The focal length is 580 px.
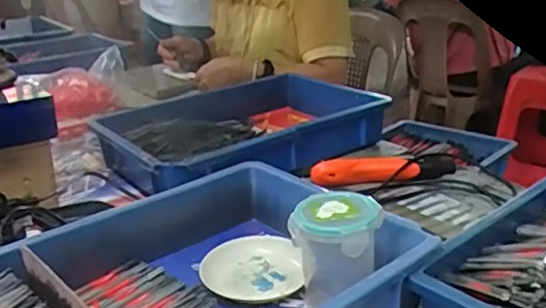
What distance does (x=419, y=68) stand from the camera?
2.20 meters

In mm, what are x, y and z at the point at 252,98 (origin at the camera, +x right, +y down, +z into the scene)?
(-41, -109, 1149)

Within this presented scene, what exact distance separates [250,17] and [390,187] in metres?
0.67

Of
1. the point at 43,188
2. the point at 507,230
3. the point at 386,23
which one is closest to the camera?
the point at 507,230

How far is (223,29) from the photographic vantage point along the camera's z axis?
1.42 m

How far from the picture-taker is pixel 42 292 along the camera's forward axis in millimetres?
509

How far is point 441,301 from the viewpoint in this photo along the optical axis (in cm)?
47.8

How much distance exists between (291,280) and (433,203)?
0.865 ft

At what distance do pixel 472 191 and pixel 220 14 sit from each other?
2.745 feet

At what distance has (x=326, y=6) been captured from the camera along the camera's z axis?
1250 mm

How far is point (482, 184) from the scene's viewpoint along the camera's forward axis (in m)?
0.82

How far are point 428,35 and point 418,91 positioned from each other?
22.7 centimetres

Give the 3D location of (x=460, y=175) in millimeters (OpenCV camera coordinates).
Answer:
(269, 31, 839)

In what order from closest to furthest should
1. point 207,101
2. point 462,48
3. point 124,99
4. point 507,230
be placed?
point 507,230
point 207,101
point 124,99
point 462,48

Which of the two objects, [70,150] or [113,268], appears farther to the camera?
[70,150]

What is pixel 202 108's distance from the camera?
3.610ft

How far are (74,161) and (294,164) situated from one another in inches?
14.92

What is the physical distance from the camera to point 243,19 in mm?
1345

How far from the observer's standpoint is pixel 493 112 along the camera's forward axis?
218.4 cm

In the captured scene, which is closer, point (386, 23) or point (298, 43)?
point (298, 43)

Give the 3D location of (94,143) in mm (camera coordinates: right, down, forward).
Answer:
(-322, -18, 1055)

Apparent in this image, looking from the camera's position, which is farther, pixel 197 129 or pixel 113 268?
pixel 197 129

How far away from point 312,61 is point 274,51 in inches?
3.67
